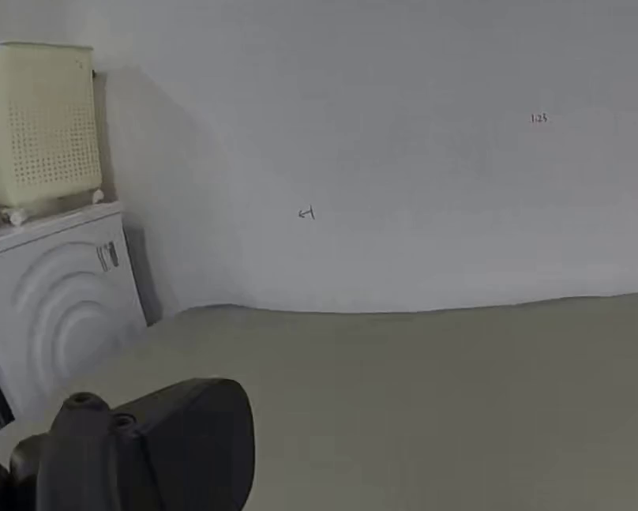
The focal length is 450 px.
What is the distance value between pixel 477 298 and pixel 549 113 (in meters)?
0.518

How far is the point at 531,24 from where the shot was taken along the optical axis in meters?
0.889

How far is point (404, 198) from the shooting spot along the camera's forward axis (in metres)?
1.126

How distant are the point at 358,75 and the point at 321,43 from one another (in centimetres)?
13.9

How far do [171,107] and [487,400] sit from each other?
1.187m

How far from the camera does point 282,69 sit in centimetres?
115.8

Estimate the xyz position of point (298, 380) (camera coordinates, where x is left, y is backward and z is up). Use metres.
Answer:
(0.051, -0.893, -0.246)

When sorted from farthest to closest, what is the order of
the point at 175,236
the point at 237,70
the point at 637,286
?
the point at 175,236, the point at 237,70, the point at 637,286

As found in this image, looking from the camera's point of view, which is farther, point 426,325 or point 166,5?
point 166,5

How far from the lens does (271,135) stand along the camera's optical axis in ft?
4.002

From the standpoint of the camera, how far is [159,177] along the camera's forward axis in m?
1.410

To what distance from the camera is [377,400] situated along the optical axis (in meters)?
0.767

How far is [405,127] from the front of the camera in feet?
3.530

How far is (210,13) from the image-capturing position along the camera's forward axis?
119.8 centimetres

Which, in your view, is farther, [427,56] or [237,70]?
[237,70]

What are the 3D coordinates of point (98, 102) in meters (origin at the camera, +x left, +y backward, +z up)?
(0.810, -1.443, 0.477)

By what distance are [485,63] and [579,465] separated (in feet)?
2.951

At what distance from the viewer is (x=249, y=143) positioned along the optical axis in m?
1.252

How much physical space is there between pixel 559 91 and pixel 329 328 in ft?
2.682

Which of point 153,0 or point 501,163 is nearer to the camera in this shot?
point 501,163

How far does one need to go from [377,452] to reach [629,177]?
34.41 inches

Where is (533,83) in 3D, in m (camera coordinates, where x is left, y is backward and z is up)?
(-0.499, -0.928, 0.415)

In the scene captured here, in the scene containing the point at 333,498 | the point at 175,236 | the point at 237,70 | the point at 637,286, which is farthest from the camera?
the point at 175,236
